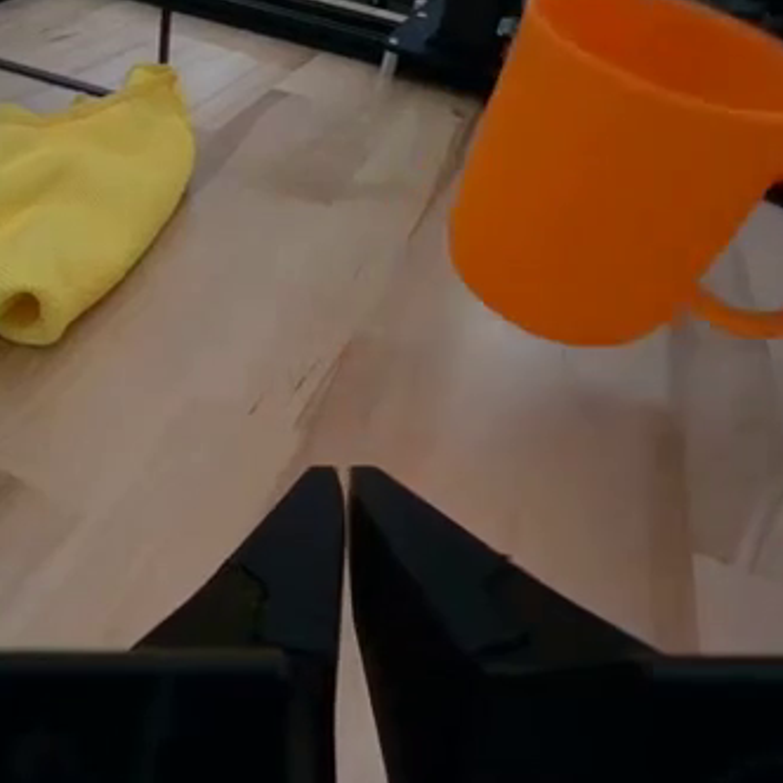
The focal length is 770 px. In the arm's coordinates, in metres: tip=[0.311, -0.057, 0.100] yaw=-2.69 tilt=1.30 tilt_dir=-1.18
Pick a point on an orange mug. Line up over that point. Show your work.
Orange mug: pixel (656, 109)
Going straight down, the gripper lands: below the image
Offset right in the image ≈ 0.079 m
Offset up in the image ≈ 0.119 m
Image right, in the arm's axes = (cos(yaw), sin(yaw)) = (cos(-2.69), sin(-2.69)) = (-0.900, -0.436)
Image up, in the arm's axes = (-sin(yaw), cos(yaw)) = (0.436, -0.900)
Move = offset right * image right + offset up * image up = 0.079 * (-0.900, -0.436) + 0.119 * (0.436, -0.900) = (-0.019, -0.142) m
Target = tip + move = (0.311, -0.057) + (-0.019, -0.142) = (0.292, -0.199) m
Distance to move = sqrt((-0.019)^2 + (-0.142)^2) = 0.143 m
Lined up before moving (within 0.02 m)? 0.143 >= 0.02, so no
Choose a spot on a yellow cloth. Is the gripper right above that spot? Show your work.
Yellow cloth: pixel (5, 225)
Going straight down, the gripper lands: below the image
Offset right in the image ≈ -0.107 m
Offset up in the image ≈ 0.201 m
Image right, in the arm's axes = (cos(yaw), sin(yaw)) = (cos(-2.69), sin(-2.69)) = (-0.900, -0.436)
Image up, in the arm's axes = (-sin(yaw), cos(yaw)) = (0.436, -0.900)
Move = offset right * image right + offset up * image up = -0.107 * (-0.900, -0.436) + 0.201 * (0.436, -0.900) = (0.184, -0.134) m
Target = tip + move = (0.311, -0.057) + (0.184, -0.134) = (0.495, -0.191) m
Distance to move = sqrt(0.184^2 + (-0.134)^2) = 0.228 m
Lined up (within 0.02 m)? 0.228 >= 0.02, so no
